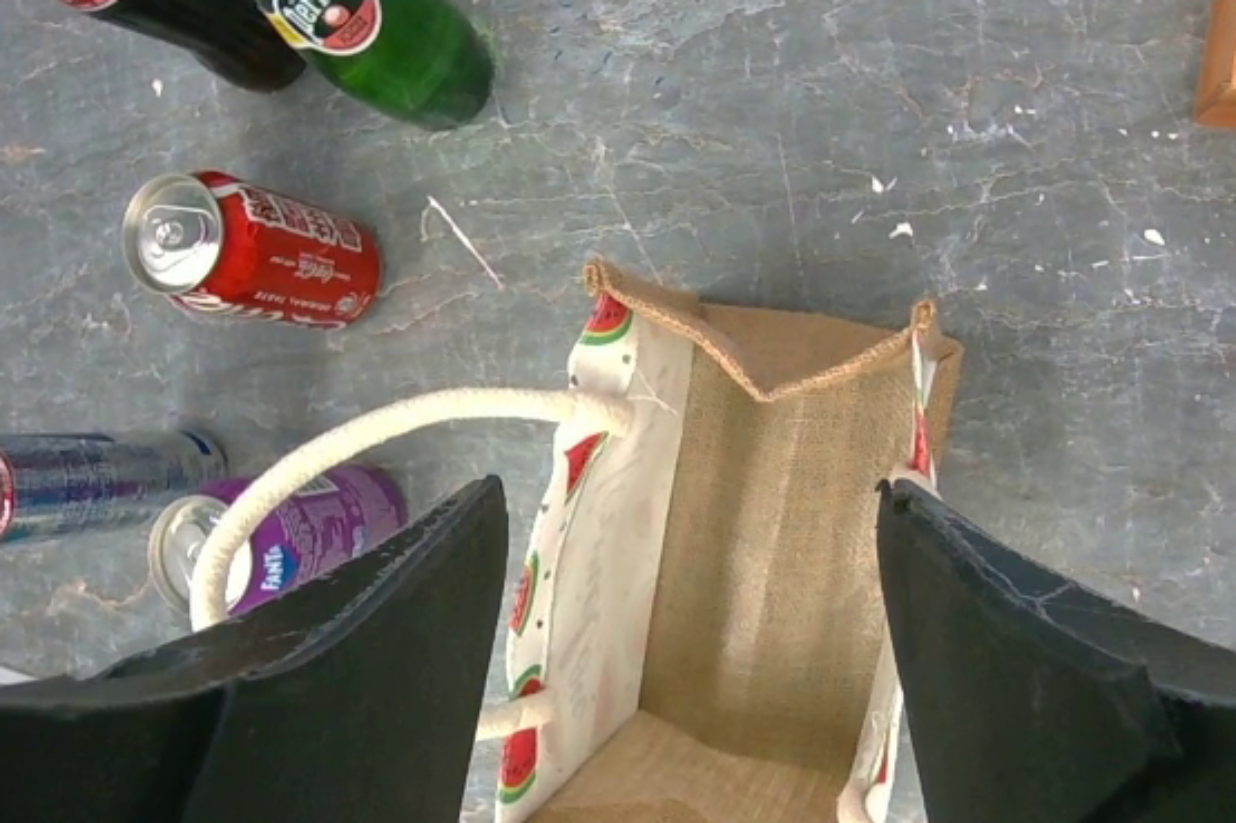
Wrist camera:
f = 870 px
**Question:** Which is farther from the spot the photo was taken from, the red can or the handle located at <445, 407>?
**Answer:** The red can

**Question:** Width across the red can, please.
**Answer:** Approximately 5.8 cm

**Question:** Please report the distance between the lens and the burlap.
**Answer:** Approximately 35.3 cm

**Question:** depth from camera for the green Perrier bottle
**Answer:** Approximately 36.0 cm

